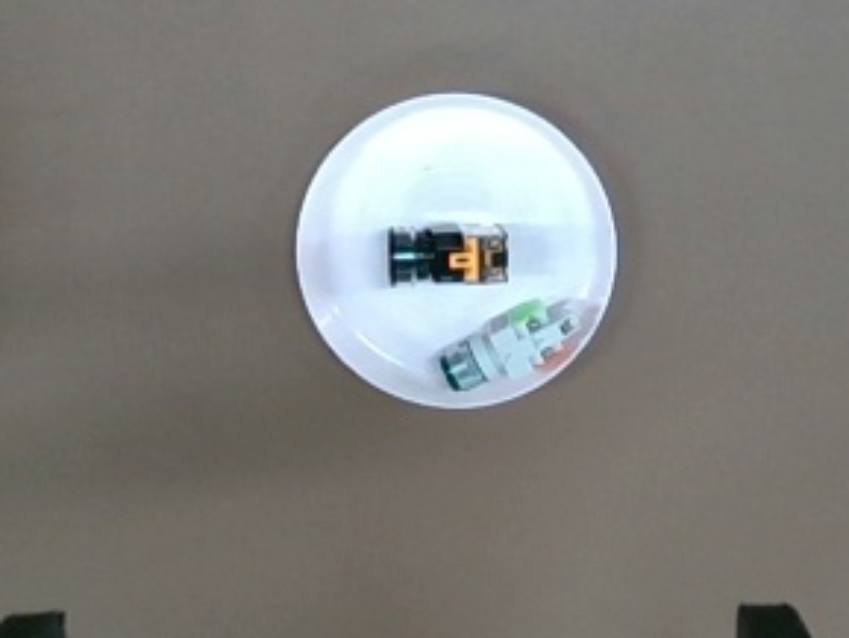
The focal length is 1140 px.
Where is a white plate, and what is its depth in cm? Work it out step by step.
Pixel: (433, 160)
Endpoints: (298, 251), (615, 251)
Apparent size = 615 − 298 = 317 px
Actual size ≈ 18.4 cm
Depth = focal length × actual size ÷ apparent size = 1140 × 18.4 ÷ 317 = 66.2 cm
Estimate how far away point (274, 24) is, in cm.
65.5
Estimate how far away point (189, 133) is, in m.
0.667
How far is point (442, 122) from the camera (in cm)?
65.7
